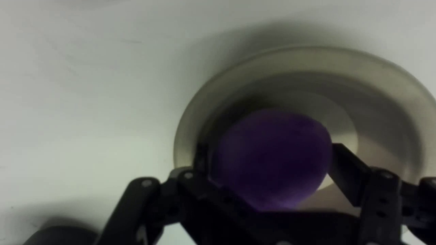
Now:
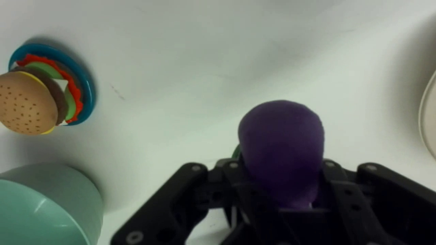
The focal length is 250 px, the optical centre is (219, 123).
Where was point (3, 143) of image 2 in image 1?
out of view
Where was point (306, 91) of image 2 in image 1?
[87, 105]
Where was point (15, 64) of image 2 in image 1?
out of view
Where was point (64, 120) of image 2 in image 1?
out of view
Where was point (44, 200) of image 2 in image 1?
out of view
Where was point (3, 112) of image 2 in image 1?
out of view
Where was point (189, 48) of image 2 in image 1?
out of view
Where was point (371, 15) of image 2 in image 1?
[156, 26]
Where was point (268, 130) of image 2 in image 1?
moved
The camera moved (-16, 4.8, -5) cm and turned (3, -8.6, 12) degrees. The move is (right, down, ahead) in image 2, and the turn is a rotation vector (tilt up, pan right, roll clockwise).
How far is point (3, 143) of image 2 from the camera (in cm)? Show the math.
Same point in image 1: out of view, so can't triangulate
Depth by eye ≈ 35.1 cm
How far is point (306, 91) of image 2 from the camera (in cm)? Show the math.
Same point in image 1: (87, 105)
Lens distortion: small
Corrected for the turn = (87, 105) rotated by (-3, 8.6, -12) degrees = (132, 141)
Shift in x = 132 − 306 = -174 px
Pixels from centre = 132 − 219 = -87 px
Depth = (focal length × move right − pixels from centre × move ahead) ÷ shift = (250 × (-16) − (-87) × (-5)) ÷ (-174) = (-4000 − 435) ÷ (-174) = -4435 ÷ (-174) = 25.5 cm
